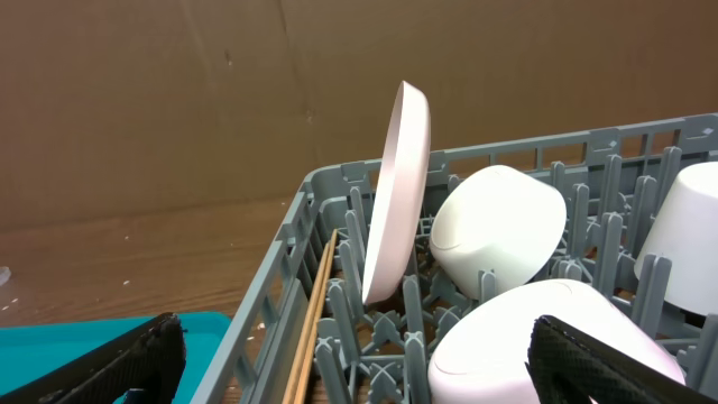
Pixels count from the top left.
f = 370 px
Estimate the white cup at x=499, y=222's real width, not how big it looks in the image. -> The width across the white cup at x=499, y=222 works out to 106 millimeters.
